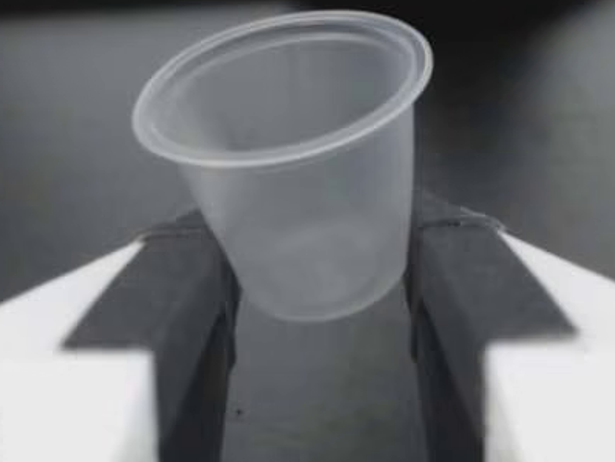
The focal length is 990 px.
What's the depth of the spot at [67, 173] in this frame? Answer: Approximately 43.3 cm.
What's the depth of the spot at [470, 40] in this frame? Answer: Approximately 47.5 cm.
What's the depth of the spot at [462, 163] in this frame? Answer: Approximately 39.9 cm.
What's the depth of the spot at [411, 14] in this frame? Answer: Approximately 50.5 cm.
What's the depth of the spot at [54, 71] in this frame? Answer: Approximately 50.8 cm.
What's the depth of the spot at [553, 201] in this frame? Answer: Approximately 37.2 cm.
